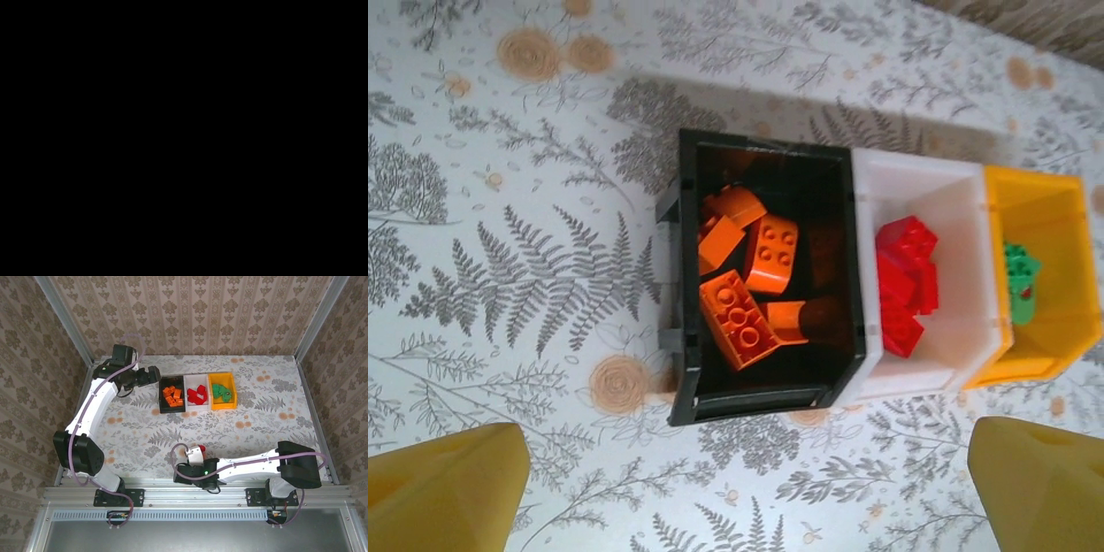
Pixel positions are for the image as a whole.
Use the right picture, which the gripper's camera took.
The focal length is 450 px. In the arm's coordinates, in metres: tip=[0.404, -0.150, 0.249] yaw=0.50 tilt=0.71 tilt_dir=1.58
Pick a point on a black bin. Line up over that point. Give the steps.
Black bin: at (692, 289)
Where the gripper would land: (619, 380)
Gap right in the picture ~ 0.029 m
Gap up in the picture ~ 0.054 m
Picture right, in the arm's axes = (cos(yaw), sin(yaw)) = (cos(0.50), sin(0.50)) = (0.878, 0.479)
Picture up, in the arm's axes = (-sin(yaw), cos(yaw)) = (-0.479, 0.878)
Move = gap right * picture right + gap up * picture up = 0.029 * (0.878, 0.479) + 0.054 * (-0.479, 0.878) = (0.000, 0.061) m
Target = tip + move = (0.404, -0.150) + (0.000, 0.061) = (0.404, -0.089) m
Distance to move = sqrt(0.000**2 + 0.061**2) = 0.061 m
Lined up to begin with (within 0.02 m)? 0.061 >= 0.02, so no
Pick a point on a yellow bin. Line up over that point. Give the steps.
Yellow bin: at (1057, 230)
Where the gripper would land: (619, 380)
Gap right in the picture ~ 0.370 m
Gap up in the picture ~ 0.122 m
Picture right, in the arm's axes = (cos(yaw), sin(yaw)) = (cos(0.50), sin(0.50)) = (0.878, 0.479)
Picture up, in the arm's axes = (-sin(yaw), cos(yaw)) = (-0.479, 0.878)
Move = gap right * picture right + gap up * picture up = 0.370 * (0.878, 0.479) + 0.122 * (-0.479, 0.878) = (0.266, 0.284) m
Target = tip + move = (0.404, -0.150) + (0.266, 0.284) = (0.670, 0.134) m
Distance to move = sqrt(0.266**2 + 0.284**2) = 0.389 m
Lined up to begin with (within 0.02 m)? 0.389 >= 0.02, so no
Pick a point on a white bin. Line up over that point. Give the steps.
White bin: at (920, 186)
Where the gripper would land: (619, 380)
Gap right in the picture ~ 0.225 m
Gap up in the picture ~ 0.148 m
Picture right, in the arm's axes = (cos(yaw), sin(yaw)) = (cos(0.50), sin(0.50)) = (0.878, 0.479)
Picture up, in the arm's axes = (-sin(yaw), cos(yaw)) = (-0.479, 0.878)
Move = gap right * picture right + gap up * picture up = 0.225 * (0.878, 0.479) + 0.148 * (-0.479, 0.878) = (0.127, 0.238) m
Target = tip + move = (0.404, -0.150) + (0.127, 0.238) = (0.531, 0.088) m
Distance to move = sqrt(0.127**2 + 0.238**2) = 0.270 m
Lined up to begin with (within 0.02 m)? 0.270 >= 0.02, so no
